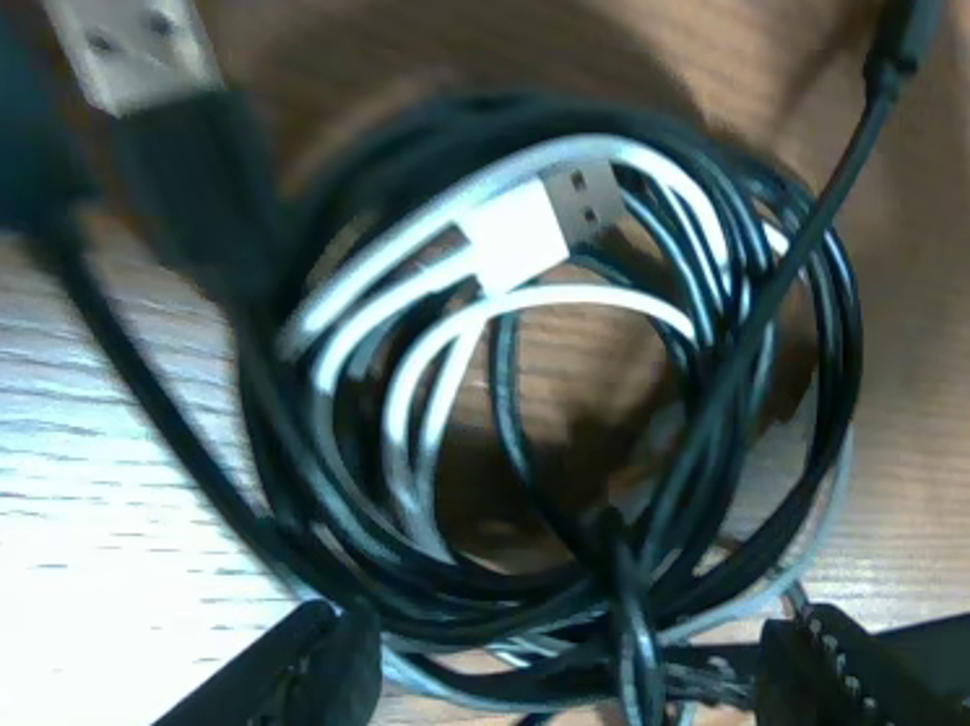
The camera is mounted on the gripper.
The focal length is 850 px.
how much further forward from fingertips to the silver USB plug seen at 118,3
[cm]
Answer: 4.4 centimeters
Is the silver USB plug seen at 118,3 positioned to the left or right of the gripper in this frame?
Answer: Left
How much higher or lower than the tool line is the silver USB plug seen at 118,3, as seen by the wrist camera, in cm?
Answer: 6.5 centimeters up
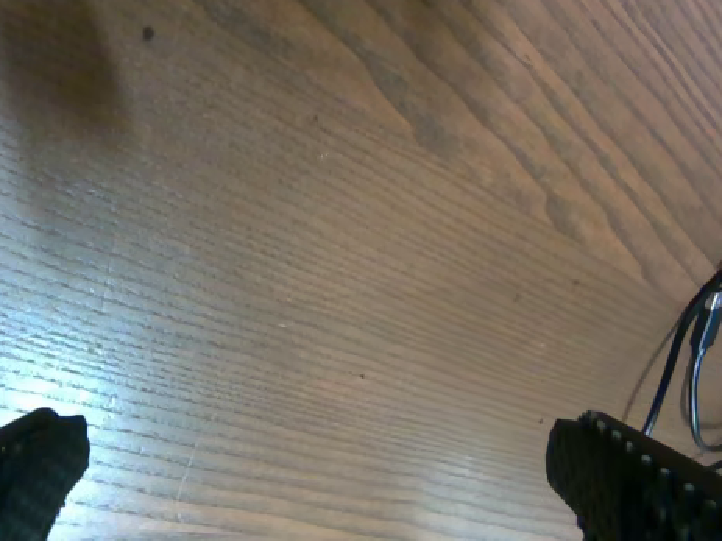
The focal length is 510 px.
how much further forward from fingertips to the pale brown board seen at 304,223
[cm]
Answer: 9.8 centimeters
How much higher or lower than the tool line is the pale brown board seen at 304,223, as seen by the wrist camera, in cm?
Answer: 0.5 centimeters up
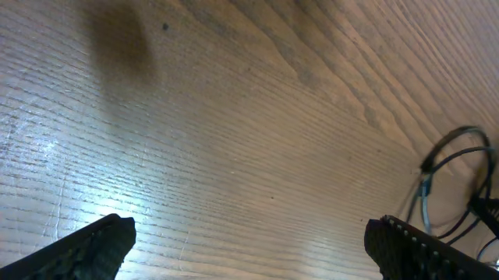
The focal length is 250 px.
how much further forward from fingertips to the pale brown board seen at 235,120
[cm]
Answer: 9.5 centimeters
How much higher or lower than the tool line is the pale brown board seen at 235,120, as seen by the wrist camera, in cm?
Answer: 0.6 centimeters up
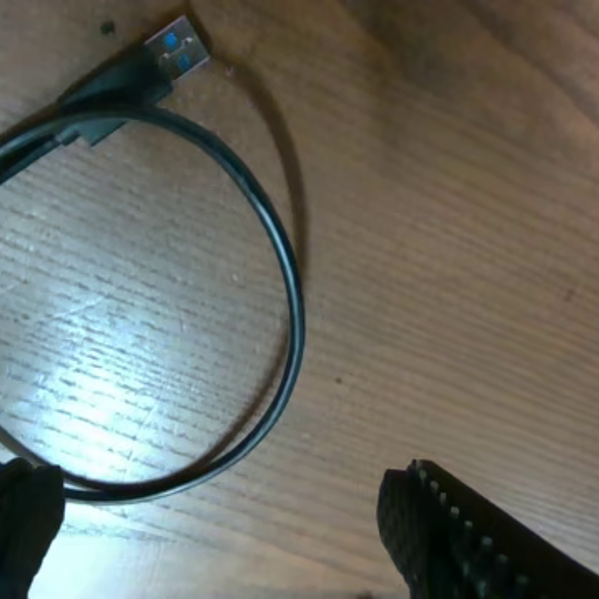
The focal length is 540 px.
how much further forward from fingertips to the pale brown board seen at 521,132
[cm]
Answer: 9.6 centimeters
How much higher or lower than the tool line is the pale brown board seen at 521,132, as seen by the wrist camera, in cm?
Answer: 4.7 centimeters up
